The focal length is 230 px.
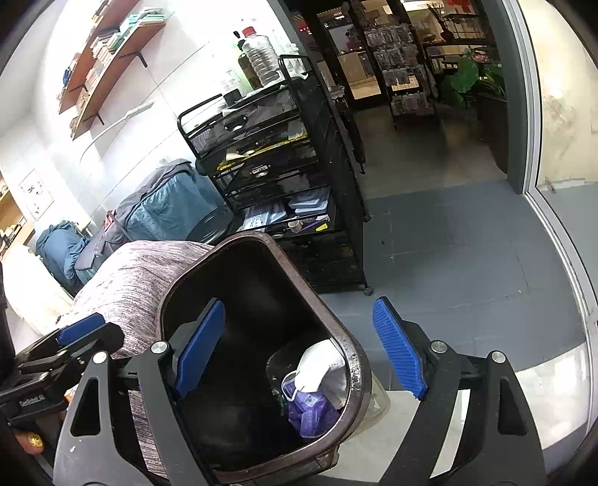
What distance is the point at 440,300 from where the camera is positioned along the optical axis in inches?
29.77

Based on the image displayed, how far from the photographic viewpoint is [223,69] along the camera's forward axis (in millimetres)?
513

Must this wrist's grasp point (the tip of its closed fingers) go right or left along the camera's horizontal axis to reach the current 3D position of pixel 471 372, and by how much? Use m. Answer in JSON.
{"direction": "right", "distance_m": 0.062}

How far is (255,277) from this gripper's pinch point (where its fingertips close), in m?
0.253

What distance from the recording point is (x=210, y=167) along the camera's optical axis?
623 mm

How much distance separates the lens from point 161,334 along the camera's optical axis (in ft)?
0.821

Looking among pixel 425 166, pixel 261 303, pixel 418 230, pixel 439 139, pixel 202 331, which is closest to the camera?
pixel 202 331

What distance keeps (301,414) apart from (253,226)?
1.808 ft

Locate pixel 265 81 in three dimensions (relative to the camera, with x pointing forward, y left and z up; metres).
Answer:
(0.455, 0.084, 0.387)

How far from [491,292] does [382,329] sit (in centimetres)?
92.0

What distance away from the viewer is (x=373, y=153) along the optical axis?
1.870 metres

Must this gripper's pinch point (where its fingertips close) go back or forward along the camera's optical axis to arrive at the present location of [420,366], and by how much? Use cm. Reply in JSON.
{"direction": "back", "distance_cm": 6.6}

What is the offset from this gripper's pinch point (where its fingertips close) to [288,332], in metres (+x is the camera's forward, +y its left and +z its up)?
(0.352, 0.027, -0.164)

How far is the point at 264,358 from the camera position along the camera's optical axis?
1.588ft

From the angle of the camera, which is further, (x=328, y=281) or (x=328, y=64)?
(x=328, y=64)

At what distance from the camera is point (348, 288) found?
3.256 feet

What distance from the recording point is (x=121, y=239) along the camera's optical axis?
2.470 ft

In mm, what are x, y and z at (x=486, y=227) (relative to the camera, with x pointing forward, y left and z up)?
(859, -920, 70)

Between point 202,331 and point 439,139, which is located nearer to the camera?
point 202,331

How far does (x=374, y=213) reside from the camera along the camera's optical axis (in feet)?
4.218

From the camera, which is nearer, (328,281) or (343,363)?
(343,363)

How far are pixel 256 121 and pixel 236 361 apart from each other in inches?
21.25

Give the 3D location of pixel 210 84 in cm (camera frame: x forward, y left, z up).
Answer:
(85.2, 42.9, 75.0)

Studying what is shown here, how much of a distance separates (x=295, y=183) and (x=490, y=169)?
4.701 ft

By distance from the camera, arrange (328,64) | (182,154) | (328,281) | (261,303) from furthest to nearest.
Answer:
(328,64), (182,154), (328,281), (261,303)

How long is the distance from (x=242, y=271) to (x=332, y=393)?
276 mm

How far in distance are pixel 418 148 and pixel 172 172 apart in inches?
71.59
